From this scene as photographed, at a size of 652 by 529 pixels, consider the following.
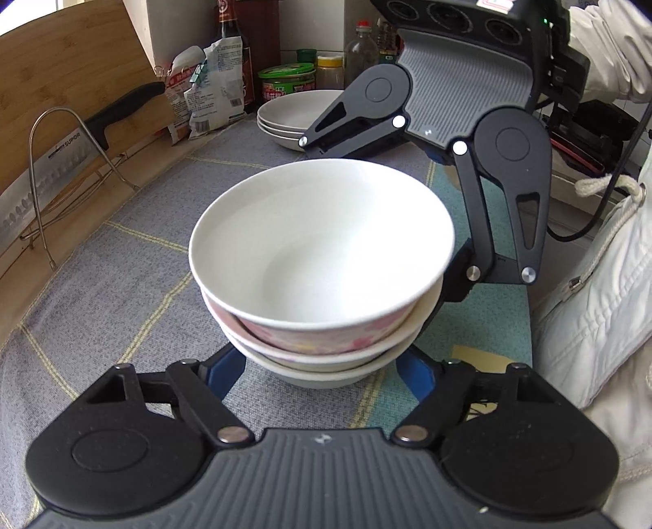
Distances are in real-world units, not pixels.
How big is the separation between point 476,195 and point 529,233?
3.1cm

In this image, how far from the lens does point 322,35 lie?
46.2cm

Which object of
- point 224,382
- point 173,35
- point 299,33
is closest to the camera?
point 224,382

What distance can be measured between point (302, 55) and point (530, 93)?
0.506 m

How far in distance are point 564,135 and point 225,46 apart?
66.6 centimetres

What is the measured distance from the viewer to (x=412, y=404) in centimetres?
15.2

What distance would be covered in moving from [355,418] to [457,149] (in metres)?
0.147

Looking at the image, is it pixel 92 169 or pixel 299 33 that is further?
pixel 299 33

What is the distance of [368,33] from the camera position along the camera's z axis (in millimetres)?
424

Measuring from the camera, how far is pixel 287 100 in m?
0.393

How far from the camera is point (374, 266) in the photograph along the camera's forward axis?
14.8 cm

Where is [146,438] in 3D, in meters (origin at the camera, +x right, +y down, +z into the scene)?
(-0.038, 0.036, 0.051)

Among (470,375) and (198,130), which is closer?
(470,375)

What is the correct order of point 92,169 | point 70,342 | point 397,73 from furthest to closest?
point 92,169
point 70,342
point 397,73

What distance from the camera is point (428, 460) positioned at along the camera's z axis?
4.9 cm

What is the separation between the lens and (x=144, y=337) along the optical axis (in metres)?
0.179

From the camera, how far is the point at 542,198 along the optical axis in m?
0.106

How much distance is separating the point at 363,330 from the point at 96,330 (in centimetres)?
20.7

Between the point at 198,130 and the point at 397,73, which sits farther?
the point at 198,130

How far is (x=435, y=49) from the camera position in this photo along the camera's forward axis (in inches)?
4.75

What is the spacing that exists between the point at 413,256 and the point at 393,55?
0.611 metres

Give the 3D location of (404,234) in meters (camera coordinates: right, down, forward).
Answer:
(0.037, -0.018, 0.137)

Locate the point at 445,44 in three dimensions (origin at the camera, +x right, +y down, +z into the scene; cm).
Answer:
(6.1, -11.3, 11.0)
